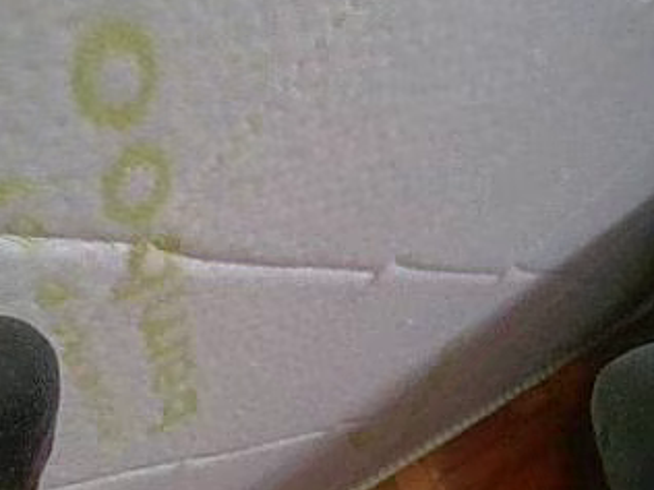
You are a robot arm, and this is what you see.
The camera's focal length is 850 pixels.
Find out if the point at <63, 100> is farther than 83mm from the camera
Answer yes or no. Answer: Yes.
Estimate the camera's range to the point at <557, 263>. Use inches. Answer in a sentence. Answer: From where the picture was taken, the point at <557, 263> is about 15in away.
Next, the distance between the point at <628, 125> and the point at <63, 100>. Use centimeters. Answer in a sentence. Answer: Taking depth into account, the point at <628, 125> and the point at <63, 100> are 22cm apart.
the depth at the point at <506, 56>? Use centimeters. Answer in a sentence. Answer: The z-distance from the camera to the point at <506, 56> is 21cm.
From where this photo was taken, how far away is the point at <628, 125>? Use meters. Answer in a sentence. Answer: Relative to the camera, the point at <628, 125> sits at a depth of 0.30m.
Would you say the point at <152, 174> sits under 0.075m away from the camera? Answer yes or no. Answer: No.
